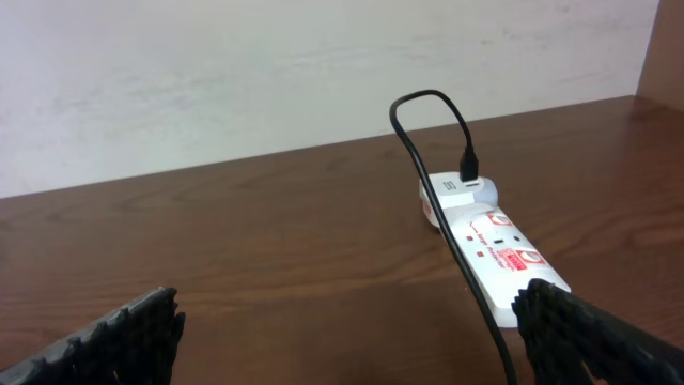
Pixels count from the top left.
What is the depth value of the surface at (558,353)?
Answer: Seen from the camera, the surface at (558,353) lies at a depth of 3 inches.
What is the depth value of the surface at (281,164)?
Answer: Seen from the camera, the surface at (281,164) lies at a depth of 23 inches.
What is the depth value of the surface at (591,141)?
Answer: Seen from the camera, the surface at (591,141) lies at a depth of 19 inches.
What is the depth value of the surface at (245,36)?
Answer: Seen from the camera, the surface at (245,36) lies at a depth of 21 inches.
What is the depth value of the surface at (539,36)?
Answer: Seen from the camera, the surface at (539,36) lies at a depth of 22 inches.
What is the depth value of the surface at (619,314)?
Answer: Seen from the camera, the surface at (619,314) lies at a depth of 10 inches.
